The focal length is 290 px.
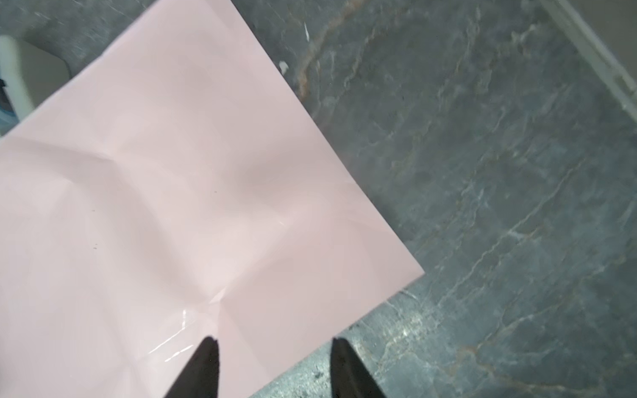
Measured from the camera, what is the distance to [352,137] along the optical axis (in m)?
0.23

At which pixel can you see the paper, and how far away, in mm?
(150, 197), 230 mm

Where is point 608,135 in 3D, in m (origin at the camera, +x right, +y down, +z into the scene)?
(0.200, -0.043, 0.232)

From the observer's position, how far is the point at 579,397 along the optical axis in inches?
8.83

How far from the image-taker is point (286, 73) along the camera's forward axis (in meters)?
0.23

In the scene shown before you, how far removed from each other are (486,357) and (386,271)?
86mm

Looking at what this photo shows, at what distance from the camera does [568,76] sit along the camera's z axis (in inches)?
9.21

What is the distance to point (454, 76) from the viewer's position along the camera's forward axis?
23.4cm

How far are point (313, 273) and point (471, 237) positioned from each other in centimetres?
11.8

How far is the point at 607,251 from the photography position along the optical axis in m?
0.23

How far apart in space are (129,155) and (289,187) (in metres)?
0.15

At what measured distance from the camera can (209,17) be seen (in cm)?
23.8

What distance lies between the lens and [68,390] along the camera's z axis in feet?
0.73

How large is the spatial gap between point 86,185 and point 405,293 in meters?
0.28

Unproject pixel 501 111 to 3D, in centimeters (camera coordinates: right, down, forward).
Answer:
(13.4, -6.2, 23.3)
